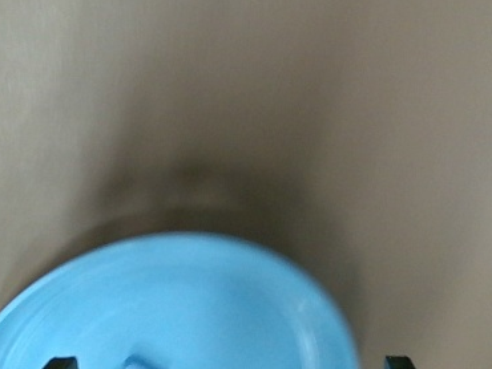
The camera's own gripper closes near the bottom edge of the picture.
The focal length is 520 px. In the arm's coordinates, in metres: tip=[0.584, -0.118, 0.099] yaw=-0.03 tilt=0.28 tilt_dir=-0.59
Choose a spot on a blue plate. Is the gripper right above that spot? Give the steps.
Blue plate: pixel (236, 287)
Where the gripper would land: (200, 261)
Offset right in the picture ≈ 0.018 m
Offset up in the picture ≈ -0.017 m
Picture right, in the arm's axes = (cos(yaw), sin(yaw)) = (cos(-0.03), sin(-0.03)) = (1.000, -0.030)
Picture up, in the arm's axes = (-sin(yaw), cos(yaw)) = (0.030, 1.000)
Move = offset right × picture right + offset up × picture up = 0.018 × (1.000, -0.030) + (-0.017) × (0.030, 1.000) = (0.017, -0.018) m
Target = tip + move = (0.584, -0.118) + (0.017, -0.018) = (0.601, -0.136) m
Distance to move = √(0.017² + (-0.018)²) = 0.025 m
Lined up (within 0.02 m)? 0.025 ≥ 0.02, so no
